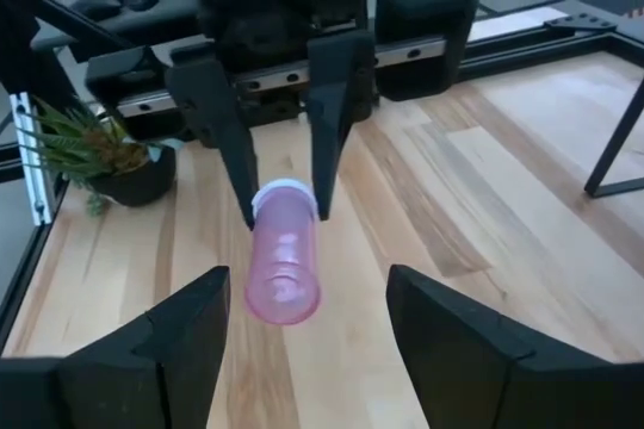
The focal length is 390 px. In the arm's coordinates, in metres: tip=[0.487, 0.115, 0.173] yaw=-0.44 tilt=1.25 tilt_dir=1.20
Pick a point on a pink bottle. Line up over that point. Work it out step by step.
Pink bottle: pixel (284, 287)
Going straight down, the gripper lands at: (312, 282)
Offset right in the picture: about -0.008 m
Offset up in the picture: about -0.002 m
Picture right, in the arm's axes = (cos(yaw), sin(yaw)) = (cos(-0.44), sin(-0.44)) = (0.905, -0.426)
Picture up, in the arm's axes = (-sin(yaw), cos(yaw)) = (0.426, 0.905)
Move = offset right * picture right + offset up * picture up = -0.008 * (0.905, -0.426) + (-0.002) * (0.426, 0.905) = (-0.008, 0.002) m
Goal = tip + move = (0.487, 0.115) + (-0.008, 0.002) = (0.479, 0.117) m
Distance to move = sqrt((-0.008)^2 + 0.002^2) = 0.008 m
Lined up before moving (within 0.02 m)? 0.008 < 0.02, so yes
